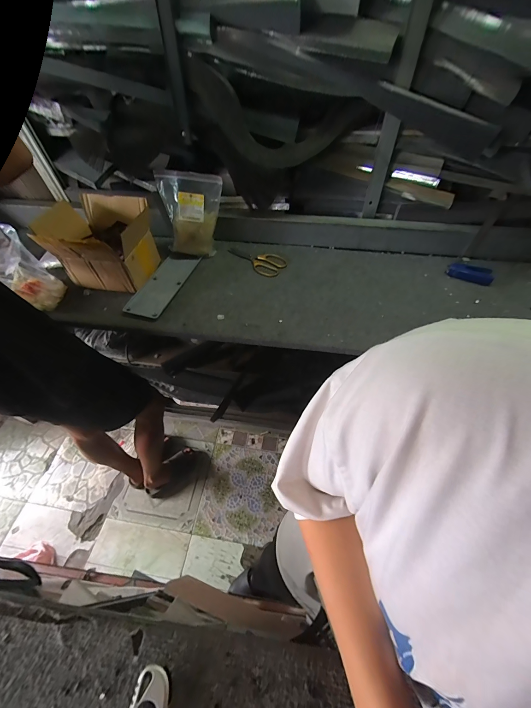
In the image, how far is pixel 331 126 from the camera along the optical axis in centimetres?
69.4

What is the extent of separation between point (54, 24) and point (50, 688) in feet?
3.894

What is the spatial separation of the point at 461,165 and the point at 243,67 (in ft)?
1.965

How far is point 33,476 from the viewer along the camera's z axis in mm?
1325

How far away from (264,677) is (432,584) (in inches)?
9.05

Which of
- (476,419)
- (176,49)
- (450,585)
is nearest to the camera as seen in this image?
(476,419)

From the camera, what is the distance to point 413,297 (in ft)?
2.399

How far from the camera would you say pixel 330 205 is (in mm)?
872

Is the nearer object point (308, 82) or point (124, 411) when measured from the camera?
point (308, 82)

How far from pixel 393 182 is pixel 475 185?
20.9cm

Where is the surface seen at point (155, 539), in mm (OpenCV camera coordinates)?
(-466, 789, 1166)

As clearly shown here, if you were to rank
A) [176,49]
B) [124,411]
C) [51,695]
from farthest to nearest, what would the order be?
1. [124,411]
2. [176,49]
3. [51,695]

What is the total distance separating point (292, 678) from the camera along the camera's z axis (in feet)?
0.858

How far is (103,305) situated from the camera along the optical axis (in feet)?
2.389

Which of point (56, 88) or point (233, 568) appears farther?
point (233, 568)

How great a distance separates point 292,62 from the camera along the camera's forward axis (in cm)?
64.3

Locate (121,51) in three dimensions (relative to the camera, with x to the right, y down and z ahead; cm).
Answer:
(-34.3, -72.1, 65.6)

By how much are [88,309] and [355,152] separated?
834 millimetres

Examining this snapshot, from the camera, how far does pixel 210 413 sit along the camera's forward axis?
139.8 centimetres

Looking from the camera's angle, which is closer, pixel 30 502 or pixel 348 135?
pixel 348 135

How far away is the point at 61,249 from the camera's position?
0.655m

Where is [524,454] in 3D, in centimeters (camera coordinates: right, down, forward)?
(11.5, 4.5, 12.2)

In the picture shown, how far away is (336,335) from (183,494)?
42.35 inches
